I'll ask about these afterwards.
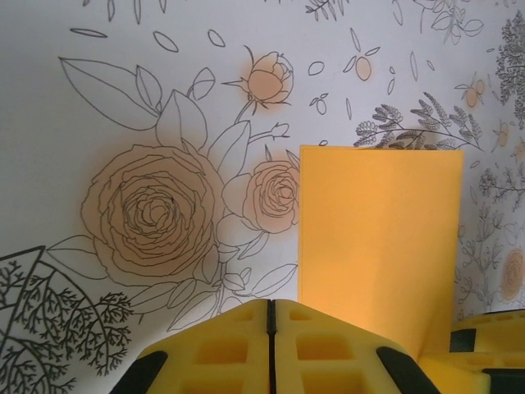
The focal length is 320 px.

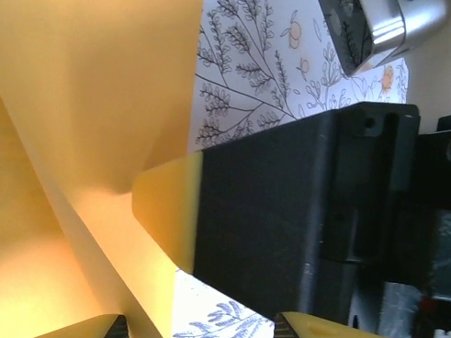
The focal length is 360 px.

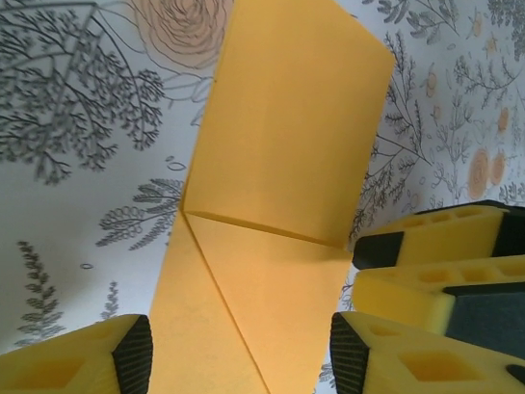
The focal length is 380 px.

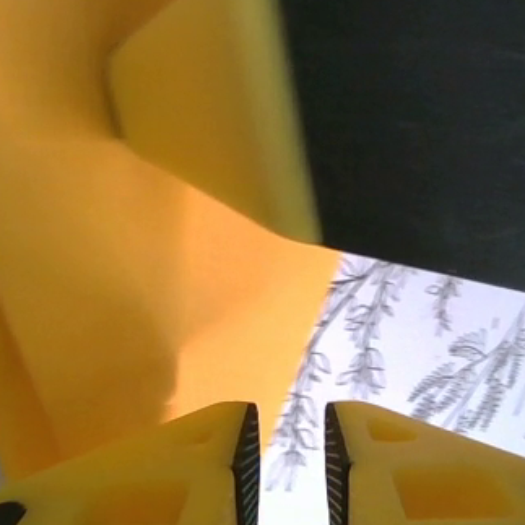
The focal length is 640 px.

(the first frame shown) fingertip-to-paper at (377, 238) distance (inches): 2.7
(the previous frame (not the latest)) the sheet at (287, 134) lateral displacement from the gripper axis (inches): right 0.7
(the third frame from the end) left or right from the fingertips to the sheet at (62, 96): left
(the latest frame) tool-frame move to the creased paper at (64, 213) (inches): left 1.4; up 1.1; forward 0.6
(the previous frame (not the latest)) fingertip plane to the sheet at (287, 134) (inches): 2.8
